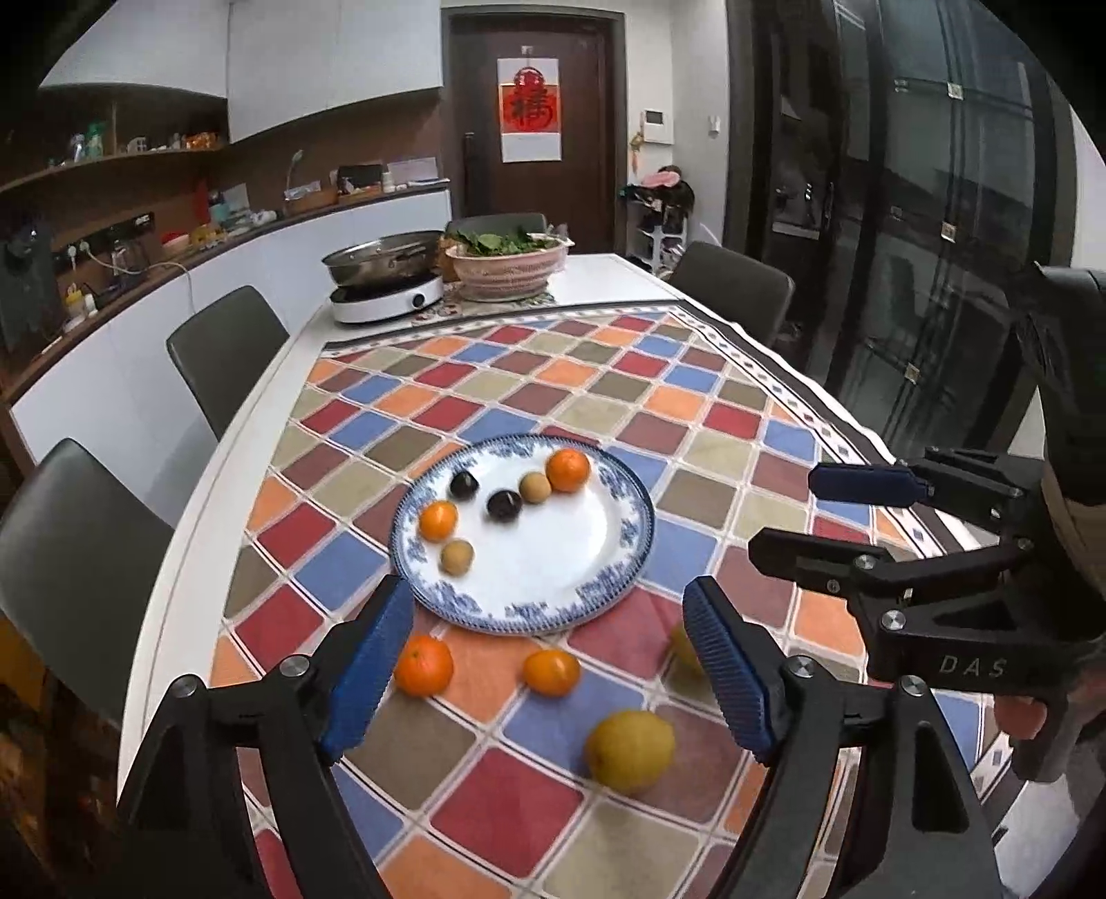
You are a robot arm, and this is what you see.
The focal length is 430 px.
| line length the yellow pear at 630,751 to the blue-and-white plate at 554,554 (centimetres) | 17.2 |
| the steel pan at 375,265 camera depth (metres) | 0.686 |
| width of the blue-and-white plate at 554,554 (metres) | 0.213 |
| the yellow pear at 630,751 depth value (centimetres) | 17.7 |
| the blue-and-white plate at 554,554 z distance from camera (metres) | 0.328 |
